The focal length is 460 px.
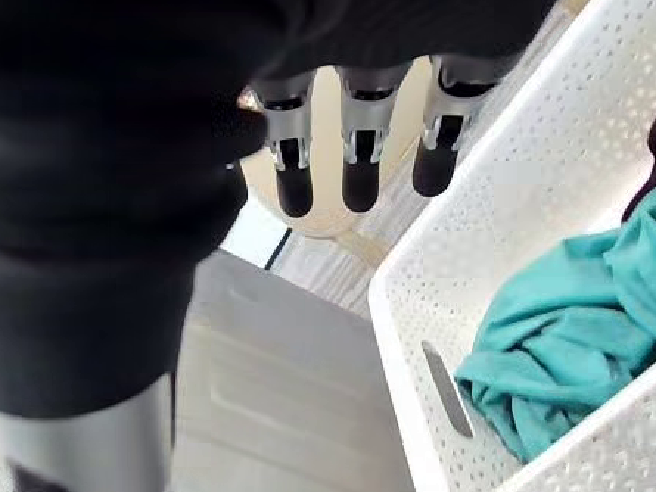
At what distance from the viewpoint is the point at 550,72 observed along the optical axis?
36.5 cm

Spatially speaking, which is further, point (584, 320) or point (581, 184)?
point (581, 184)

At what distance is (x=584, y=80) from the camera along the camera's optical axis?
1.206ft

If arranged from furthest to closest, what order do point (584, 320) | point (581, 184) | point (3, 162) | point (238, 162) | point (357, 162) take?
point (581, 184) > point (584, 320) > point (357, 162) > point (238, 162) > point (3, 162)

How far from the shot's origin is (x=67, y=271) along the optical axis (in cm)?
5.2

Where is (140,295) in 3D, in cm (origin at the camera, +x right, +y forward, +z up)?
(-2.5, 5.9, -0.7)

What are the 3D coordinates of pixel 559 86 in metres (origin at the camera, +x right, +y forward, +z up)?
(0.168, 0.370, 0.116)

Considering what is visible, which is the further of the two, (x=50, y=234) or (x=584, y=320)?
(x=584, y=320)

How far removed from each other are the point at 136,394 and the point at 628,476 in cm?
26.3

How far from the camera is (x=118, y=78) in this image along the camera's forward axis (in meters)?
0.047

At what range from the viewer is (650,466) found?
23.5 cm

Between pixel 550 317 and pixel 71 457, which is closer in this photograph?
pixel 71 457

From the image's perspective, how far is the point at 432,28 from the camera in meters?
0.083

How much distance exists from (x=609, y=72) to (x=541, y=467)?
0.284 m

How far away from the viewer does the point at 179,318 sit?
0.222ft

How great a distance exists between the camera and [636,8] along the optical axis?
34.2cm

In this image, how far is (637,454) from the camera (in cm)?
22.8

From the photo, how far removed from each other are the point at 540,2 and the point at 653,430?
0.212 meters

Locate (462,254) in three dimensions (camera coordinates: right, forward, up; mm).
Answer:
(122, 444, -8)

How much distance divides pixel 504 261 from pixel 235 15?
1.433ft

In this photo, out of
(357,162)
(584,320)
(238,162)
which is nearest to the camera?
(238,162)

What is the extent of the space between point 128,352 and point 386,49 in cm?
6.6
